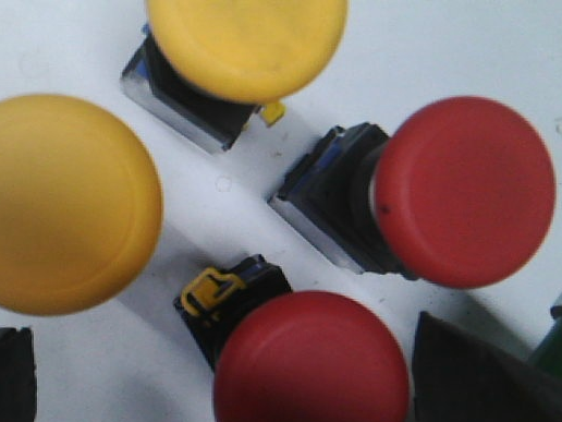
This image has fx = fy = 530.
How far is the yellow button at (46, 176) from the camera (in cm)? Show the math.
Physical size ≈ 3.7 cm
Edges: (46, 95), (46, 313)
Size in the image = 313 − 95 = 218 px
Distance = focal length × physical size ÷ size in the image = 530 × 3.7 ÷ 218 = 9.0 cm
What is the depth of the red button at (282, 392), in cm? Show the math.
Physical size ≈ 3.8 cm
Edges: (214, 392), (407, 392)
Size in the image = 407 − 214 = 193 px
Distance = focal length × physical size ÷ size in the image = 530 × 3.8 ÷ 193 = 10.4 cm
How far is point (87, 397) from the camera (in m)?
0.166
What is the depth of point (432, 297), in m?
0.187
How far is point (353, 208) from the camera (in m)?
0.129
